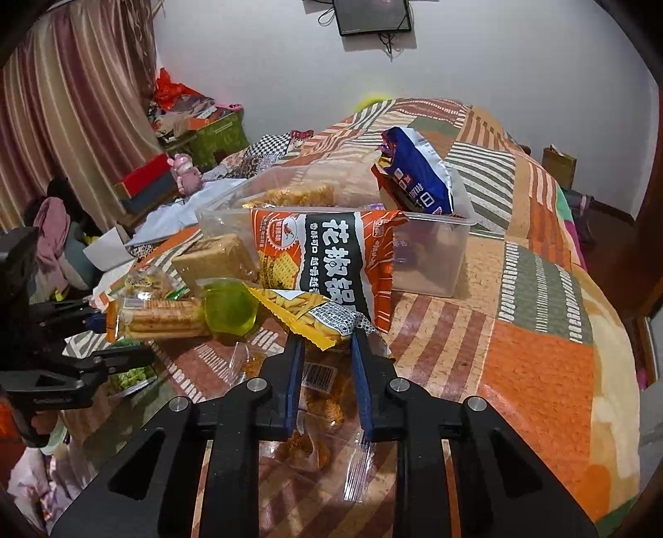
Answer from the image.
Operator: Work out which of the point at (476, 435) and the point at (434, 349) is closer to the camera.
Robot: the point at (476, 435)
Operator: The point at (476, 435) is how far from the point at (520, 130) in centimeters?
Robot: 171.4 cm
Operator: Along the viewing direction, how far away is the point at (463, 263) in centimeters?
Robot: 22.5 cm
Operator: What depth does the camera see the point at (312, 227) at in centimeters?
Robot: 17.0 cm
